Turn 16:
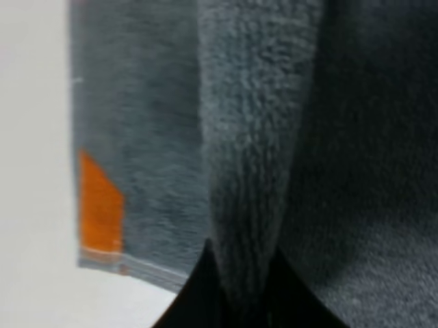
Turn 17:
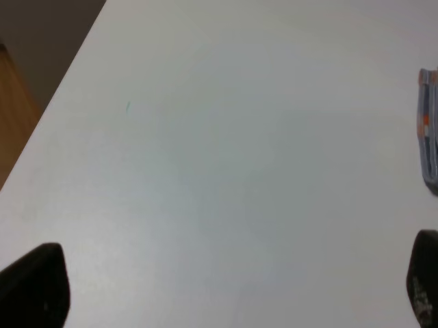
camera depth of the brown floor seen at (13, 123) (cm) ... 120
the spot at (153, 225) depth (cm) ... 31
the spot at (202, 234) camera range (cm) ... 31
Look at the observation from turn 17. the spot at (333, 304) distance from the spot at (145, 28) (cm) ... 30
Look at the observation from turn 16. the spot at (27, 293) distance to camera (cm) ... 19
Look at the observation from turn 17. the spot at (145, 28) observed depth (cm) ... 41
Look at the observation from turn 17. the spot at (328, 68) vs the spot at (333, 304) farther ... spot at (328, 68)
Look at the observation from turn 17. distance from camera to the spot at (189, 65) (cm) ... 39
